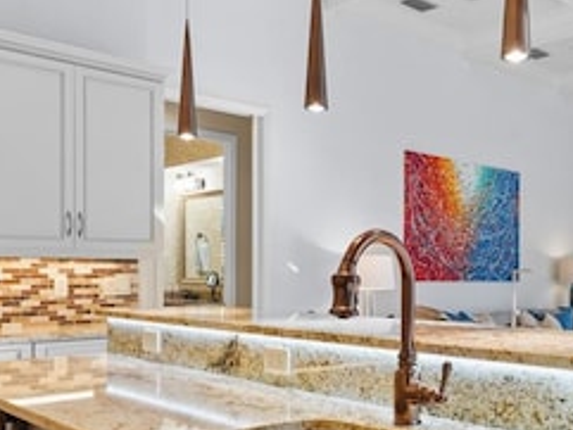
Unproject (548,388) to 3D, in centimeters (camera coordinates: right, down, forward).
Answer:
(51, 34, 139)

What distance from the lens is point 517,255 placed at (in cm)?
688

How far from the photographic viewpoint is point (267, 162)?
17.1ft

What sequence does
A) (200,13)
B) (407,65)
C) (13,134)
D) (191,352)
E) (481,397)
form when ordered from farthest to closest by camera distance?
(407,65), (200,13), (13,134), (191,352), (481,397)

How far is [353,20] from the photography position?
583cm

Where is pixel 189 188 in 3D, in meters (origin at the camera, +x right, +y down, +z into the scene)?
(-0.79, -0.20, 6.80)

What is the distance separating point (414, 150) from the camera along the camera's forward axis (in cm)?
610

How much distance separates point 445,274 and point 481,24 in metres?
2.03

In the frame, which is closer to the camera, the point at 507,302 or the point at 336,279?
the point at 336,279

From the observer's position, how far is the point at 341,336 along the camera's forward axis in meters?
1.87

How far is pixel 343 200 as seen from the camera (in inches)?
220

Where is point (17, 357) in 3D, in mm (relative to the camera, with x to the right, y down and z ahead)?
(-1194, 664, 3644)

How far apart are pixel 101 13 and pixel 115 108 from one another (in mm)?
679

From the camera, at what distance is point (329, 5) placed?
5553 mm

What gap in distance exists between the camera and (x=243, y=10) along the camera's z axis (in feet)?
17.1

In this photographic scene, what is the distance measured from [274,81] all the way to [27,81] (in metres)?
1.74

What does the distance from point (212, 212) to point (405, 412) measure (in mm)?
5048

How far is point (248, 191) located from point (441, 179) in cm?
166

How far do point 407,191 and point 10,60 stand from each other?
10.1 ft

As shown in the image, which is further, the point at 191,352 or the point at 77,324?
the point at 77,324

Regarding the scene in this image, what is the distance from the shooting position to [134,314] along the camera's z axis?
2.92 m

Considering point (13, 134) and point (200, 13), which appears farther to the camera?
point (200, 13)

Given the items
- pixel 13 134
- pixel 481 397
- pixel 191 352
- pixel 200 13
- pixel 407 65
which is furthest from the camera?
pixel 407 65
